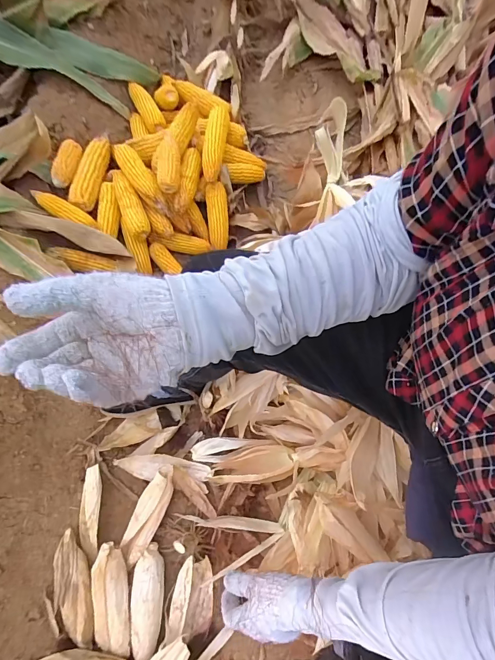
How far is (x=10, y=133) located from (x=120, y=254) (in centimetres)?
34.1

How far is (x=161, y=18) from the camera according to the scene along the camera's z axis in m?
1.377

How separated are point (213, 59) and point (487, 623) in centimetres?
149.8

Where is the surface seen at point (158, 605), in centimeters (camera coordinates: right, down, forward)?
(-17.6, 55.4, 62.9)

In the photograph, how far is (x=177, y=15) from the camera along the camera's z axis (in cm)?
141.6

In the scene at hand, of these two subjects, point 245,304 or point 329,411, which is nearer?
point 245,304

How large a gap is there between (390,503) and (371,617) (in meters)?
0.305

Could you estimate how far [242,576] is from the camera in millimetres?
419

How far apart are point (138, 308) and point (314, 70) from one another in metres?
1.385

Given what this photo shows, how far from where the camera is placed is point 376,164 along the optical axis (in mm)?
1065

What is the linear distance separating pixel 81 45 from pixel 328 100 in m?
0.708

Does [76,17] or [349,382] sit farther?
[76,17]

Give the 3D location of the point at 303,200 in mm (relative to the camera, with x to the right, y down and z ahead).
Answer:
(125, -242, 806)

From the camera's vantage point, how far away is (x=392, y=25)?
49.70 inches

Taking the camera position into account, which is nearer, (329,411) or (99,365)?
(99,365)

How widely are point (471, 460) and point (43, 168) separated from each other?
1.097 meters

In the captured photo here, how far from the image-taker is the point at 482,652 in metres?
0.224

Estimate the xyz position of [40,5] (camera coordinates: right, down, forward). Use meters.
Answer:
(-0.476, -0.733, 1.122)

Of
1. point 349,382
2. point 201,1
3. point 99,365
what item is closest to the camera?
point 99,365

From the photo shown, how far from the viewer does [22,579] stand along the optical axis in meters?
0.646

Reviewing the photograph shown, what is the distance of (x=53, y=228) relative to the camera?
3.054 feet

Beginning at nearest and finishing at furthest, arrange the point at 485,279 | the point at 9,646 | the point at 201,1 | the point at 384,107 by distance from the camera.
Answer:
the point at 485,279 → the point at 9,646 → the point at 384,107 → the point at 201,1

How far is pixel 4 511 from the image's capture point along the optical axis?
700 millimetres
